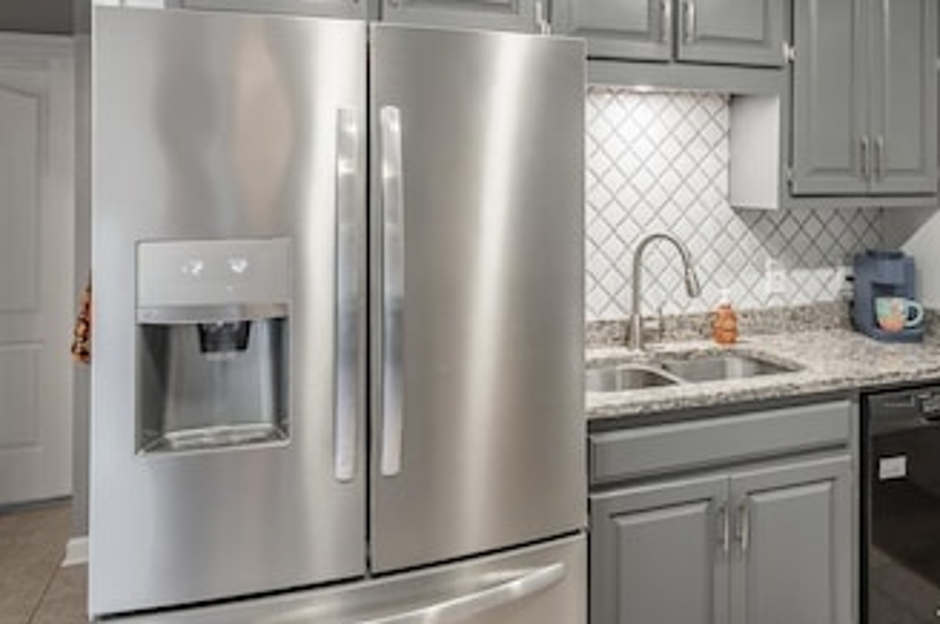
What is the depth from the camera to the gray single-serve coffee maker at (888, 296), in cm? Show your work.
Edge pixels: (888, 250), (888, 341)
True size parallel to the image plane ≈ 32.9 cm
Size in the image = 341 − 250 = 91 px
Focal length ≈ 850 px
Depth = focal length × true size ÷ size in the image = 850 × 32.9 ÷ 91 = 307.3 cm
